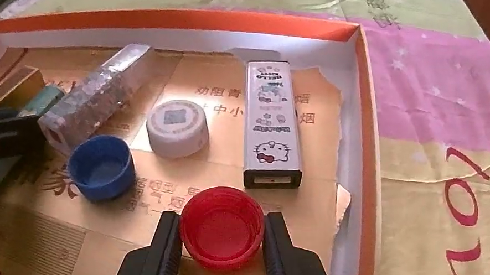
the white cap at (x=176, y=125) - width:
2.8 centimeters
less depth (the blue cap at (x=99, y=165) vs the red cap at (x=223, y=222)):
The red cap
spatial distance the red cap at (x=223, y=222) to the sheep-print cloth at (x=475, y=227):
12.0 centimeters
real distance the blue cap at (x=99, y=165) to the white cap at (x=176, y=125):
4.1 centimeters
